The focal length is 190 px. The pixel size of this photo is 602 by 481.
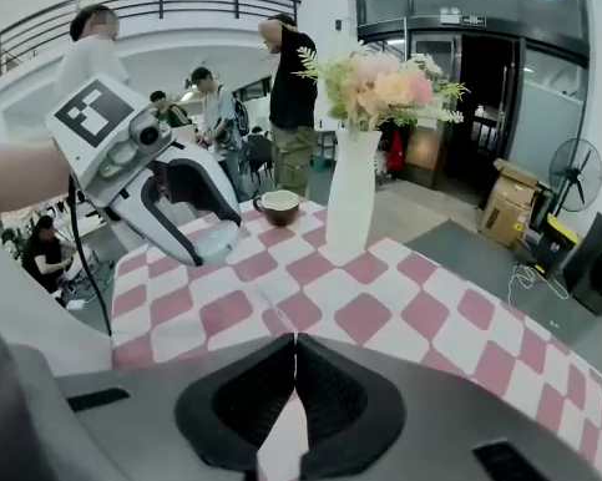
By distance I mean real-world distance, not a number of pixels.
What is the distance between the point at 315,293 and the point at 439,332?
0.685 feet

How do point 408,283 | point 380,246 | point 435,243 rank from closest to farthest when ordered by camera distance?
point 408,283, point 380,246, point 435,243

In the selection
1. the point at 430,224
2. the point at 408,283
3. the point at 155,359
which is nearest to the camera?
the point at 155,359

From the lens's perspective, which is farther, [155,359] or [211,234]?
[155,359]

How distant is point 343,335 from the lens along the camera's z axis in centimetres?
24.8

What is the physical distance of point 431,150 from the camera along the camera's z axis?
2.423 metres

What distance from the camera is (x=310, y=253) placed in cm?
39.8

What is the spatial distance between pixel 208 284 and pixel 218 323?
9.3 cm

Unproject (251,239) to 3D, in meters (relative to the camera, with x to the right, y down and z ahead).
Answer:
(-0.119, -0.002, 0.444)

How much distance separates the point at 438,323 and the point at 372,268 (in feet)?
0.506

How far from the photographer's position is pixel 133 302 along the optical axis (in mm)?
292

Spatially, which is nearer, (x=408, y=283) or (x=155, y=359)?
(x=155, y=359)

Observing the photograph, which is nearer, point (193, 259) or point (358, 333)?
point (193, 259)

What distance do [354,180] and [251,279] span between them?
259 millimetres

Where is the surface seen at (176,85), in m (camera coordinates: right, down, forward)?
(-3.503, -4.420, 3.878)

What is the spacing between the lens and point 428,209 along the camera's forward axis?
2.133 metres

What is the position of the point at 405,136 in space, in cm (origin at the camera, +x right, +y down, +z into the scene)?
(169.0, -169.1, 262.3)

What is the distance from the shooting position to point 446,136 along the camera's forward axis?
2.171 m

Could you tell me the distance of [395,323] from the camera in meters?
0.258

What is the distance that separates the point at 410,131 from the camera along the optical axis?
255.3 cm

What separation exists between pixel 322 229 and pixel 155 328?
0.408 m

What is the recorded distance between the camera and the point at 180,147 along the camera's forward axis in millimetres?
167

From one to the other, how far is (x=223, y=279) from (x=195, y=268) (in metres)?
0.084
